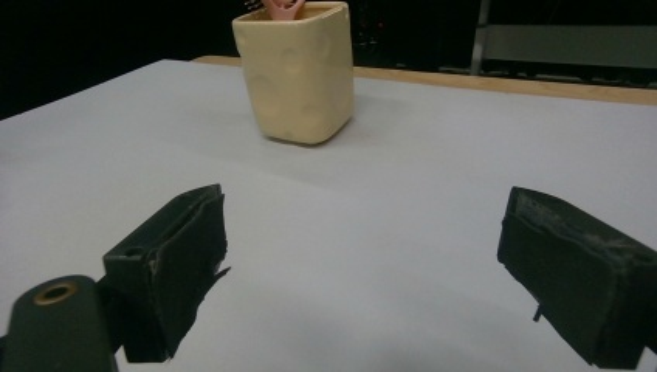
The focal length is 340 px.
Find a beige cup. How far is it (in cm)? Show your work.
Position in the image: (295, 51)
Opposite edges: (291, 21), (310, 143)
Size in the image = sqrt((310 - 291)^2 + (143 - 21)^2) = 123 px
Real size: about 10.3 cm
Depth = focal length * real size / size in the image = 340 * 10.3 / 123 = 28.5 cm
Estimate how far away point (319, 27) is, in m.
0.259
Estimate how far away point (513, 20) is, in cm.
143.1
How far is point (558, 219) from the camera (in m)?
0.072
